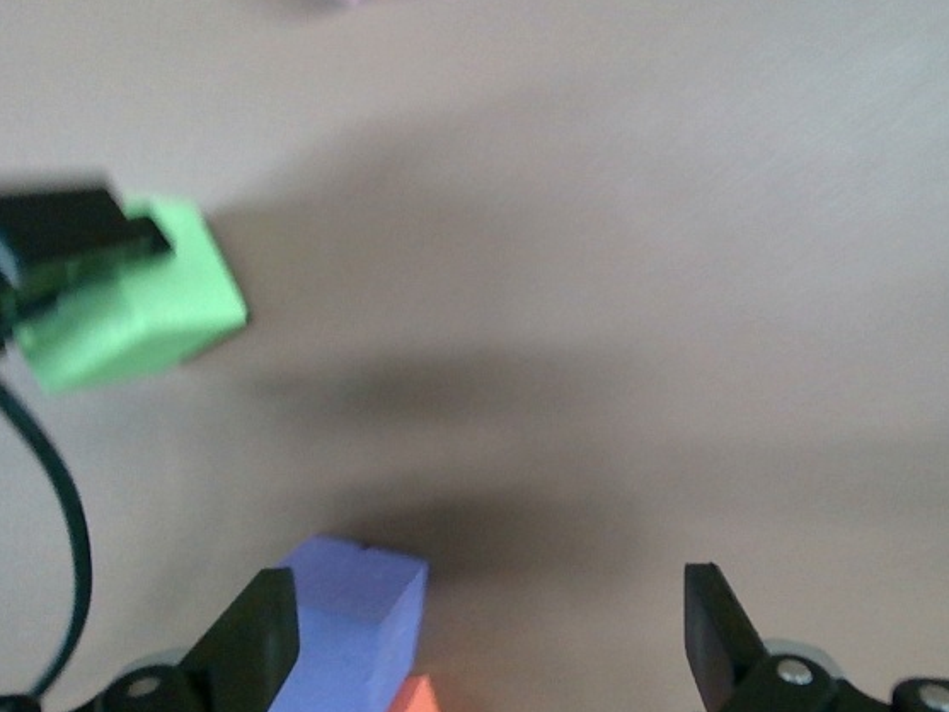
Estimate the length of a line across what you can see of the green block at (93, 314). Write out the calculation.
True size ≈ 8.4 cm
Opposite edges: (24, 352), (216, 249)
Size in pixels = sqrt((216 - 24)^2 + (352 - 249)^2) = 218 px
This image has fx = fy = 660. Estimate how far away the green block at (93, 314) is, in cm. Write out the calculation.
Depth = focal length * true size / size in pixels = 660 * 8.4 / 218 = 25.4 cm
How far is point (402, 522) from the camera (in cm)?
31.6
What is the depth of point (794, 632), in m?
0.295
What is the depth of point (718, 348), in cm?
28.5
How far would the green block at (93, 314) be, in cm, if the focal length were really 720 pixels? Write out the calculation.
Depth = focal length * true size / size in pixels = 720 * 8.4 / 218 = 27.7 cm
